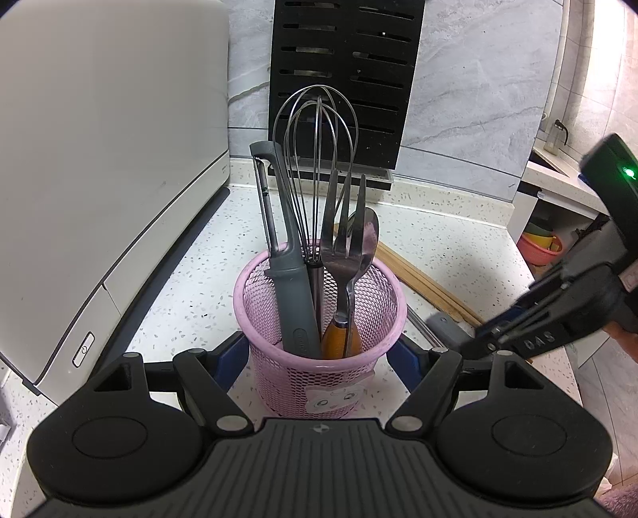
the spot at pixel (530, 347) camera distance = 13.8 centimetres
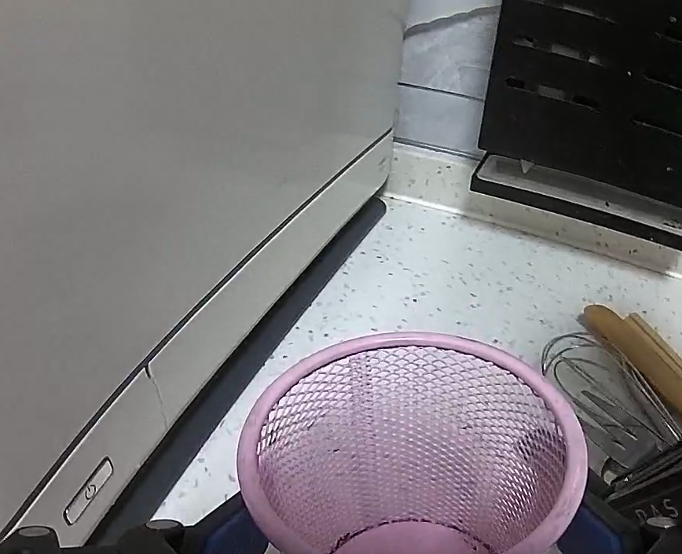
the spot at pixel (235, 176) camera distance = 24.0 centimetres
